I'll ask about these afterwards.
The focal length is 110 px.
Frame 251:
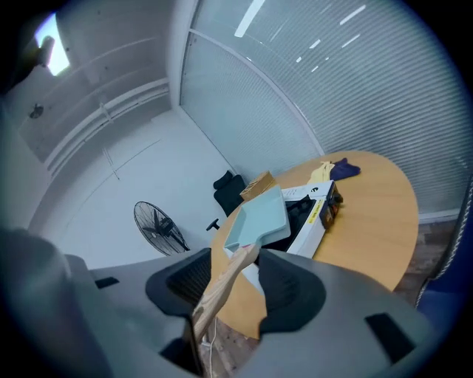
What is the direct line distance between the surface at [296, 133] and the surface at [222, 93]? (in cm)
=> 76 centimetres
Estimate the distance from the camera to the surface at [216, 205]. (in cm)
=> 157 centimetres
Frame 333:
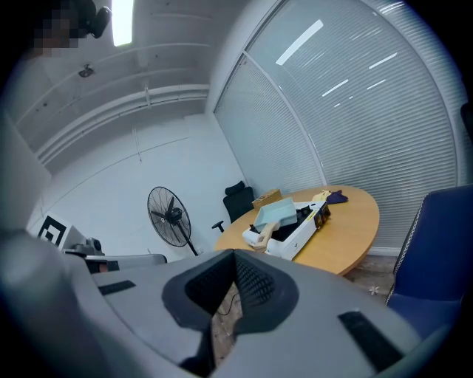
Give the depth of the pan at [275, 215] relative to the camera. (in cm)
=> 46 centimetres
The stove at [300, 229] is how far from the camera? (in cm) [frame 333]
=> 32 centimetres
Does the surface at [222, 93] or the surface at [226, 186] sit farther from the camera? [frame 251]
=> the surface at [226, 186]
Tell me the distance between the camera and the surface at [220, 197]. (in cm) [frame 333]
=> 172 centimetres
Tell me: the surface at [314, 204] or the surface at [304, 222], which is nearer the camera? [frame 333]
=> the surface at [304, 222]
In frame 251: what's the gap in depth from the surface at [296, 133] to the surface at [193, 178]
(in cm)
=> 81 centimetres
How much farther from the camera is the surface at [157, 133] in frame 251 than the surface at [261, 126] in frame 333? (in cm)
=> 27 centimetres
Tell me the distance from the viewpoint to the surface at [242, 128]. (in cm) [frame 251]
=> 98 centimetres
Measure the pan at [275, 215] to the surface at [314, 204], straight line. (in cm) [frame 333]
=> 18 centimetres
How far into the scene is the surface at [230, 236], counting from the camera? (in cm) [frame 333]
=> 69 centimetres
